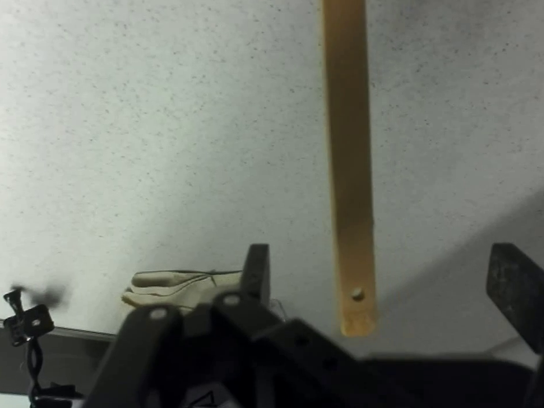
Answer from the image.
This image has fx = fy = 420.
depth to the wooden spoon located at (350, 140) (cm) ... 13.6
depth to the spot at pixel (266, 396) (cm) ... 9.9
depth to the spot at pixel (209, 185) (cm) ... 39.7
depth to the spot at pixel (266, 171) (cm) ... 38.4
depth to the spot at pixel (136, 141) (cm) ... 35.2
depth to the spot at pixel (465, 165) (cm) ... 38.1
